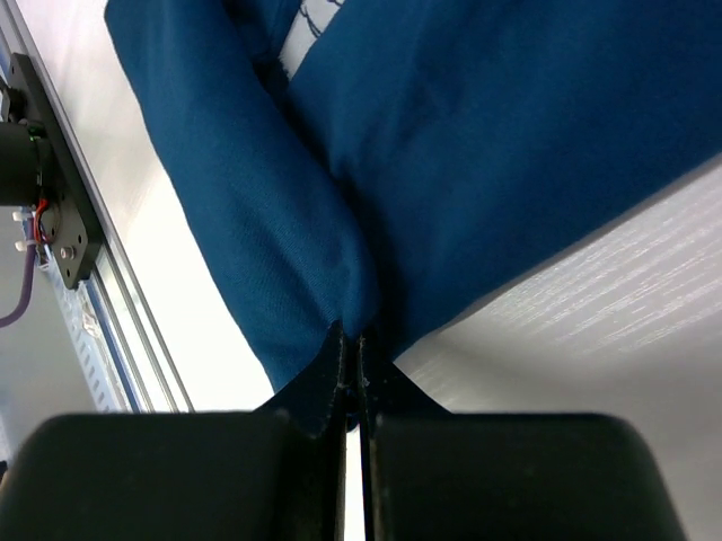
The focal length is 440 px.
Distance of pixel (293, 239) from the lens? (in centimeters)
15 centimeters
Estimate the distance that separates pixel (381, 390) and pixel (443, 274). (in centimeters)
5 centimeters
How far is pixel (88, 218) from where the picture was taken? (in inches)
12 inches
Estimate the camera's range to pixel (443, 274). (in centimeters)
13 centimeters
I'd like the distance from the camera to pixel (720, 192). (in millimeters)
95 millimeters
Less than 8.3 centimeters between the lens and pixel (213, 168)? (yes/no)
no
